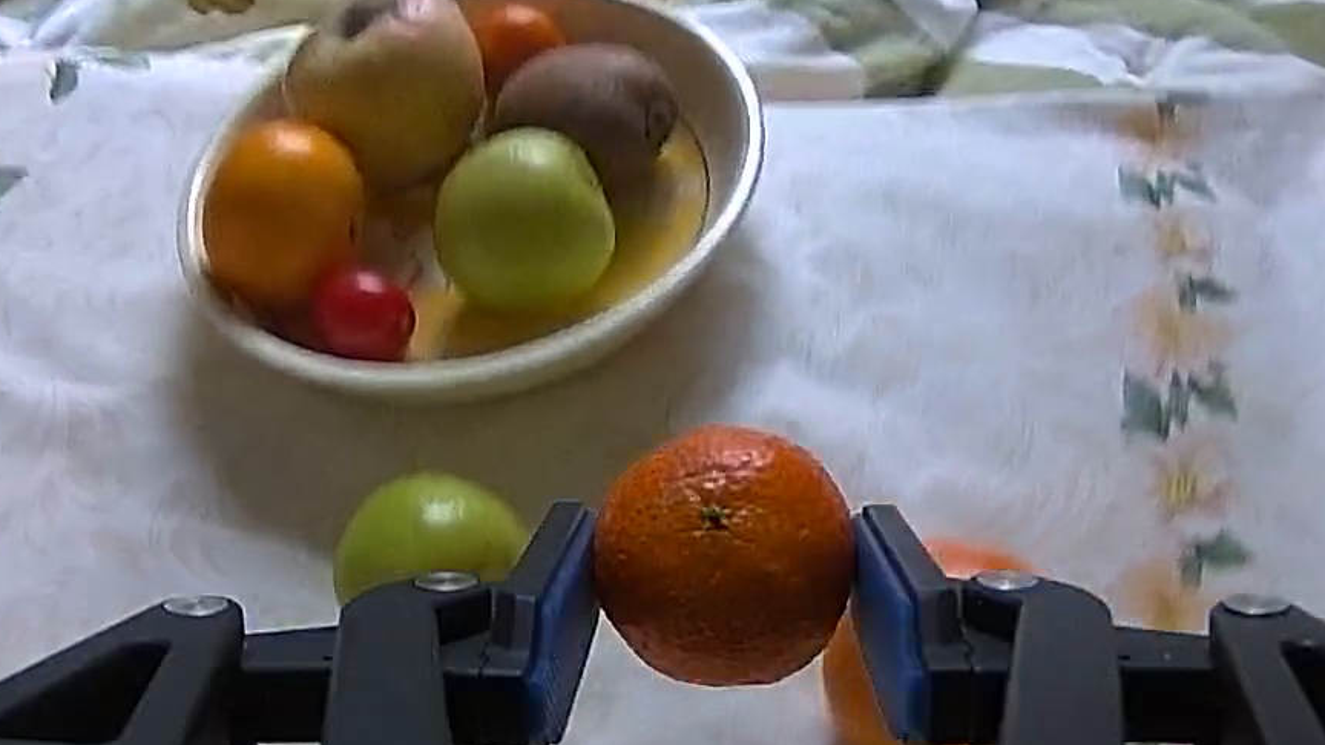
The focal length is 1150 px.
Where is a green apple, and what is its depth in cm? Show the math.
Pixel: (526, 227)
Edge pixels: (489, 138), (551, 308)
Size in pixels = √((551 − 489)² + (308 − 138)²) = 181 px
Physical size ≈ 5.3 cm
Distance from the camera = focal length × physical size ÷ size in pixels = 1150 × 5.3 ÷ 181 = 33.7 cm
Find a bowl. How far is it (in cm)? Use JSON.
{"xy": [713, 89], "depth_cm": 39.1}
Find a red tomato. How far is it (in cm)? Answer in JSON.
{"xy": [364, 318], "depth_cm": 32.4}
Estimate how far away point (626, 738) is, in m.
0.26
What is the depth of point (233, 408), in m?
0.34
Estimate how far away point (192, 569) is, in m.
0.30
